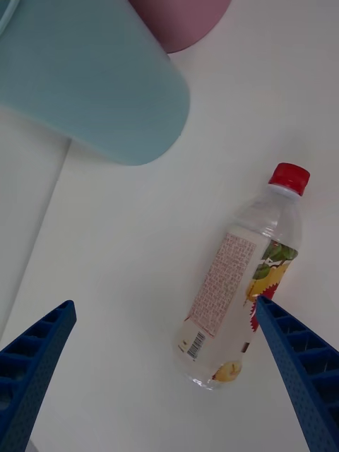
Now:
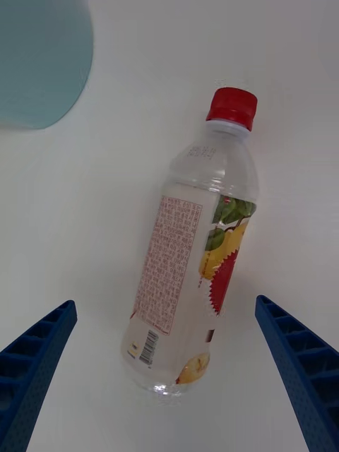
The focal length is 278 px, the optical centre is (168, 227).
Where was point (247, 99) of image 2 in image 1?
[302, 173]
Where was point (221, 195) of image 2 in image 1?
[271, 240]
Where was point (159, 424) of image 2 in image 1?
[186, 422]
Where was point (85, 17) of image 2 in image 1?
[187, 93]
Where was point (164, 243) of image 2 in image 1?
[222, 267]
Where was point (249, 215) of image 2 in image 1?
[291, 259]
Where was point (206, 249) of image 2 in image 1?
[253, 278]
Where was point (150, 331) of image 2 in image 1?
[199, 332]
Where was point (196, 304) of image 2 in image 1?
[239, 318]
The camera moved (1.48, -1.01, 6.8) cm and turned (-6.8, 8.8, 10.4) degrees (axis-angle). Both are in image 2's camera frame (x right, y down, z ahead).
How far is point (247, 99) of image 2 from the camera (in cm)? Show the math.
In image 1: (302, 173)
Lens distortion: small
Without the rotation = (302, 173) rotated by (6.8, -8.8, -10.4) degrees = (242, 123)
Parallax in y = 123 - 99 = 24 px
Pixels from centre = 123 - 227 = -104 px
Depth = (focal length * move down - pixels from centre * move ahead) / parallax = (278 * (-1.01) - (-104) * 6.8) / 24 = (-280.78 - (-707.2)) / 24 = 426.42 / 24 = 17.8 cm
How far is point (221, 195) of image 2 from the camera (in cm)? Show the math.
In image 1: (271, 240)
Lens distortion: small
Without the rotation = (271, 240) rotated by (6.8, -8.8, -10.4) degrees = (223, 193)
Parallax in x = 223 - 221 = 2 px, too small to triangulate
Estimated depth: about 16.7 cm
